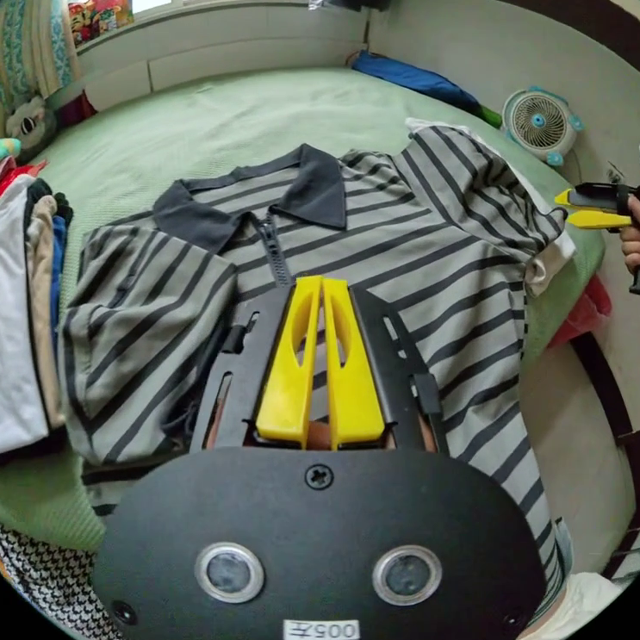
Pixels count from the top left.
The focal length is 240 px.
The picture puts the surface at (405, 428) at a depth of 6.5 centimeters.
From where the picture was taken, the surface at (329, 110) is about 41.5 centimeters away.
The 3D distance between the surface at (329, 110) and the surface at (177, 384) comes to 59.2 centimeters.
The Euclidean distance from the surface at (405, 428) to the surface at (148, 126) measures 78.6 centimeters.
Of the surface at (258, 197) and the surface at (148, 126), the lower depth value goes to the surface at (258, 197).
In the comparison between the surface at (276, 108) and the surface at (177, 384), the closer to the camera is the surface at (177, 384).
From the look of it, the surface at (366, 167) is 27.0 centimeters from the camera.
